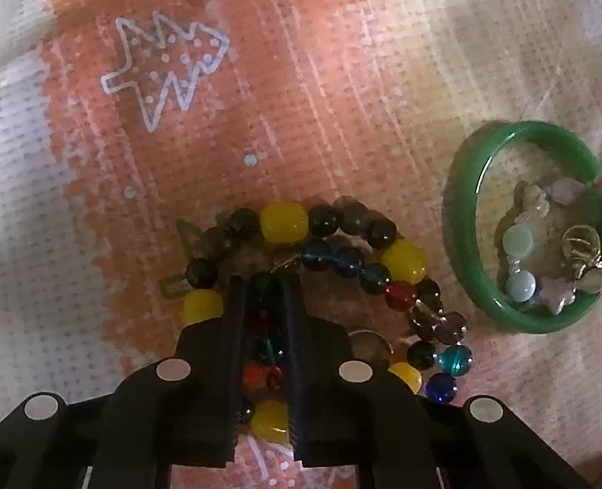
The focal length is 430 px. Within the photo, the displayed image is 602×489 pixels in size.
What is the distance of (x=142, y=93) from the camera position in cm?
12.2

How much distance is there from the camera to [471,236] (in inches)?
5.08

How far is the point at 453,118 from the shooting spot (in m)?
0.134

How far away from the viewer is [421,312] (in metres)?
0.124

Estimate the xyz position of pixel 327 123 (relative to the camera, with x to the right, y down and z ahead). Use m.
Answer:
(0.009, -0.038, 0.131)

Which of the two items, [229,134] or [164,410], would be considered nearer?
[164,410]

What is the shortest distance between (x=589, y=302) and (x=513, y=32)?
4.11 inches

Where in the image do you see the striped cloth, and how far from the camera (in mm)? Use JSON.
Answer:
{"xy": [324, 21], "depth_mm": 124}

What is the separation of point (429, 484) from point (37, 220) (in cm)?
13.0

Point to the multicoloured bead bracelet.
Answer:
(318, 277)

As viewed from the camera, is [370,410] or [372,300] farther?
[372,300]

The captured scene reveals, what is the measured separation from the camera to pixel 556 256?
0.132 m

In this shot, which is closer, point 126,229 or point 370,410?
point 370,410

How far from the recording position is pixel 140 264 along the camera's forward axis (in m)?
0.124

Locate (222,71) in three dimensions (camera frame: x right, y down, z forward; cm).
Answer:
(-2.4, -5.4, 12.3)

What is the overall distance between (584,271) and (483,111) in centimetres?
6.9

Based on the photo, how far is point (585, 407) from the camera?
0.128 m

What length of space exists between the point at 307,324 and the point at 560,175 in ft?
0.361

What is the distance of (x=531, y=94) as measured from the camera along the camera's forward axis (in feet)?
0.442
